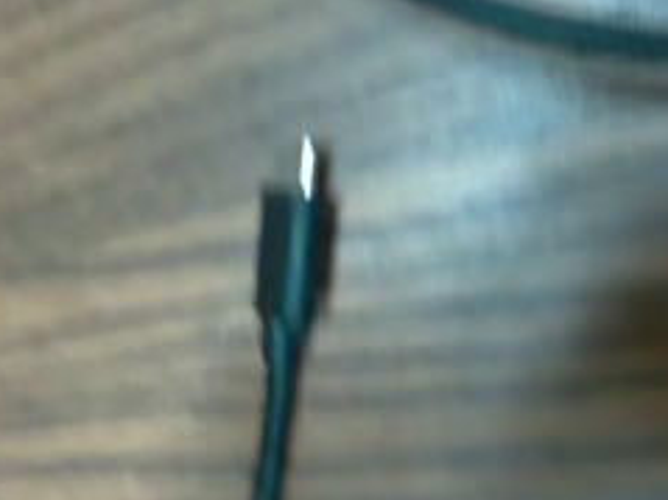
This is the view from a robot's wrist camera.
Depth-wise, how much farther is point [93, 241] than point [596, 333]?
2.2 cm
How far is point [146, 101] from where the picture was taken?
15.0 cm
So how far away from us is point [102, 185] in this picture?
15.4 cm
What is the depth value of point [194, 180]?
14.9 cm
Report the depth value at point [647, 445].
13.1 cm
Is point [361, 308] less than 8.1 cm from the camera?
No
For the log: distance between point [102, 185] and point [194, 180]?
1.7 cm
